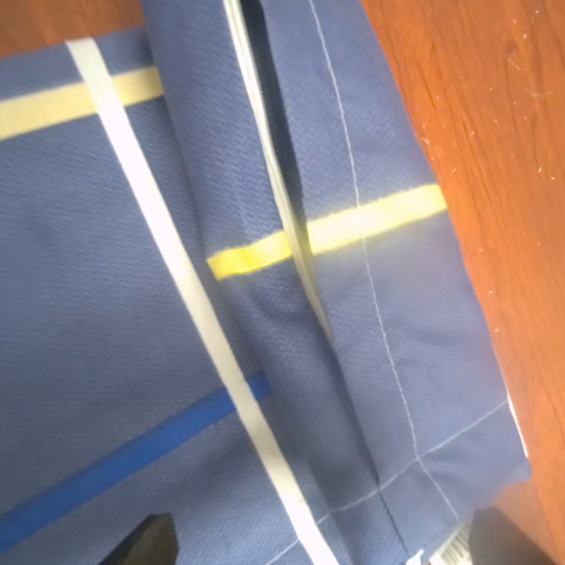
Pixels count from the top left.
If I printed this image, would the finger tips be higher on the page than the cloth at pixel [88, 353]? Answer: no
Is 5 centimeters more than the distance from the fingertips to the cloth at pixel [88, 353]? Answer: no
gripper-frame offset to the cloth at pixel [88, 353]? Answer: left 8.0 centimeters, up 2.1 centimeters and forward 4.0 centimeters
